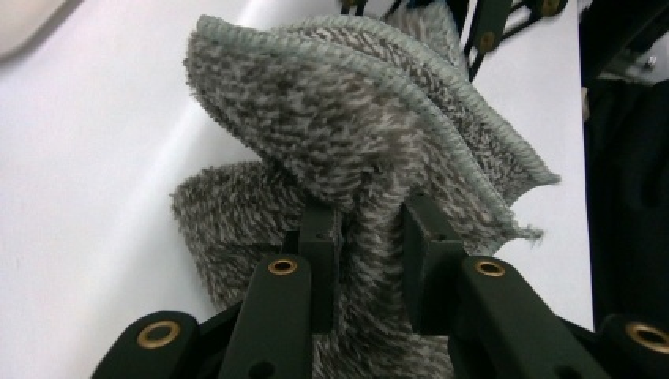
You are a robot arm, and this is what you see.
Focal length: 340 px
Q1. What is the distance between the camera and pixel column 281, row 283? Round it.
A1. 7 cm

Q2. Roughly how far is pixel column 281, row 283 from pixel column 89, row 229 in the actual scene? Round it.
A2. 13 cm

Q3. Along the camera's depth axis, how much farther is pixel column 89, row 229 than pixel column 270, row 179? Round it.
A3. 4 cm

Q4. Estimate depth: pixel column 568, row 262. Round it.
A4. 17 cm

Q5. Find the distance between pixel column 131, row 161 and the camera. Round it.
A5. 17 cm

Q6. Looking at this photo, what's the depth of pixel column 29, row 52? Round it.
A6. 18 cm

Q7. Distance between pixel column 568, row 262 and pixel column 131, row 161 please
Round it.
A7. 22 cm

